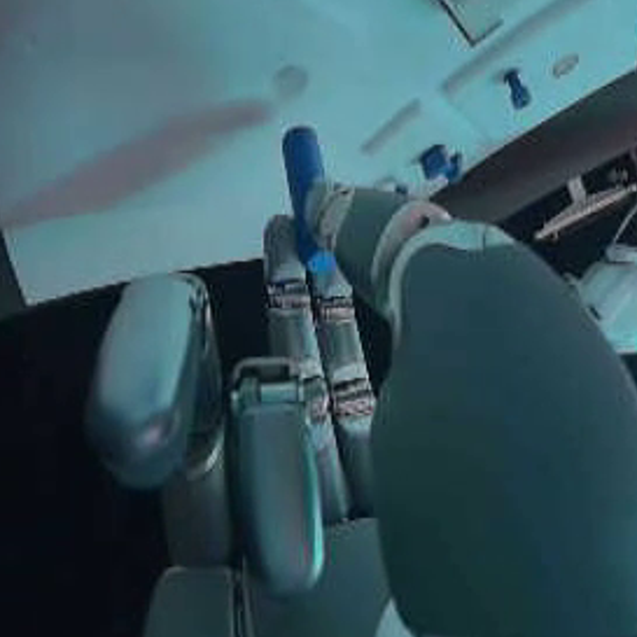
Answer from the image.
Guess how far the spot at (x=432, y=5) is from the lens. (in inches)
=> About 4.5 in.
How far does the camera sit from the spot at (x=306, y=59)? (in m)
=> About 0.131 m.
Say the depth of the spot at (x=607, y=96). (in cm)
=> About 21.0 cm.
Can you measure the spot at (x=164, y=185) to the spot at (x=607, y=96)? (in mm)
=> About 418 mm.
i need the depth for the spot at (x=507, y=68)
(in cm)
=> About 15.4 cm.
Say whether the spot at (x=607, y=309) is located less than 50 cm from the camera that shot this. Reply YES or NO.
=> YES.
